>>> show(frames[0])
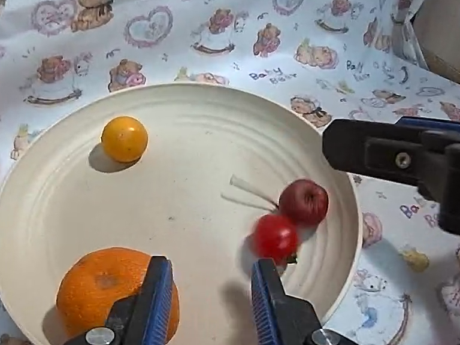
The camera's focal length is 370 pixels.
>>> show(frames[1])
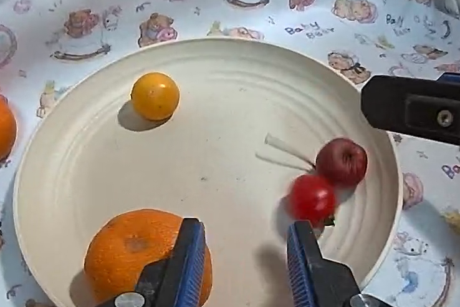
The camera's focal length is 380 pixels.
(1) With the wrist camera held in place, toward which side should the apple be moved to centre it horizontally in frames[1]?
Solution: left
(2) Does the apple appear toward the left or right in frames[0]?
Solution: right
